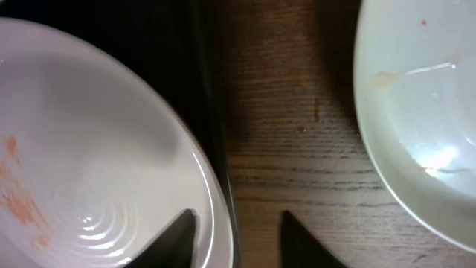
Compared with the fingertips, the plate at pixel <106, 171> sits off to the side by 77 millimeters left.
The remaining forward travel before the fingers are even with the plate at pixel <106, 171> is 48 millimeters.
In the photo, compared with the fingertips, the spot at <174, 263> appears lower.
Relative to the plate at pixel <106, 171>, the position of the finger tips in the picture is lower.
